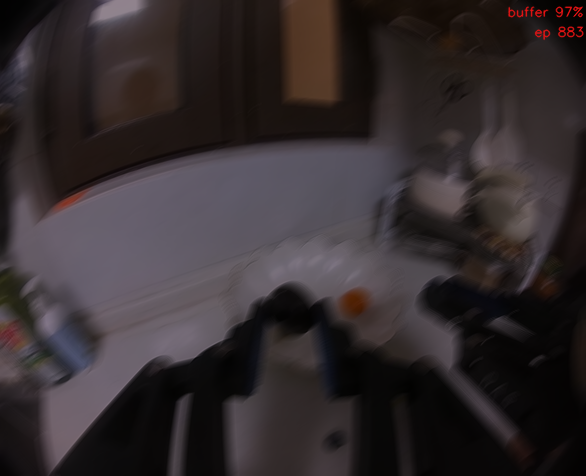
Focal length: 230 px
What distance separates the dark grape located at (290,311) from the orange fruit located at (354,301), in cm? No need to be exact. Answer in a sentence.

I'd say 27 centimeters.

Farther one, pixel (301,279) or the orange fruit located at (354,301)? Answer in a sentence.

Pixel (301,279) is the farther one.

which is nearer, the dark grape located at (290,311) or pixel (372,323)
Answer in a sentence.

The dark grape located at (290,311) is closest.

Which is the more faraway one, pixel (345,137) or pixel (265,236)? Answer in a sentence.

Pixel (345,137), it's more distant.

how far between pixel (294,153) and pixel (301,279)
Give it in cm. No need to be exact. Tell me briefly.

Roughly 24 centimeters in a straight line.

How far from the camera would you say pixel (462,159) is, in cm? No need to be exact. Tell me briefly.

Close to 36 centimeters.

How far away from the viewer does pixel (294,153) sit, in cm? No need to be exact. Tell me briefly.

About 39 centimeters from the camera.

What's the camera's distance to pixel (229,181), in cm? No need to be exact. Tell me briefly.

Roughly 35 centimeters.

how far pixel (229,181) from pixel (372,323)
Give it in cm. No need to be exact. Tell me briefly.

About 33 centimeters apart.

